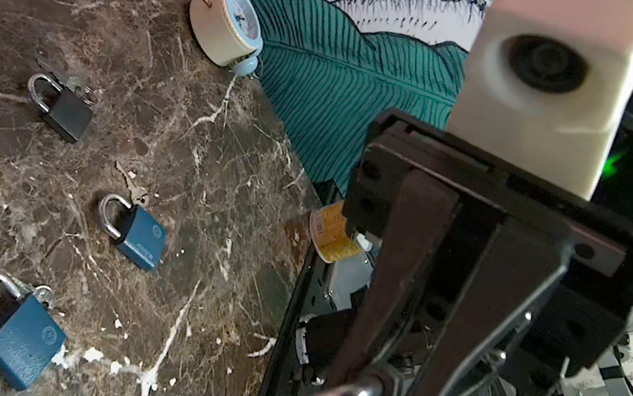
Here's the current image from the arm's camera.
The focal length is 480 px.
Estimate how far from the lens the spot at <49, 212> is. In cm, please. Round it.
32 cm
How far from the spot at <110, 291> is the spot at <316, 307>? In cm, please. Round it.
30 cm
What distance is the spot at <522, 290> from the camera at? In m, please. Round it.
0.15 m
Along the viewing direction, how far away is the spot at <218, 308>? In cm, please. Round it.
46 cm
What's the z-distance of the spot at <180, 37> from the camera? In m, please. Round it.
0.53 m
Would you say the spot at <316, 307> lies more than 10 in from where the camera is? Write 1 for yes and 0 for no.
1
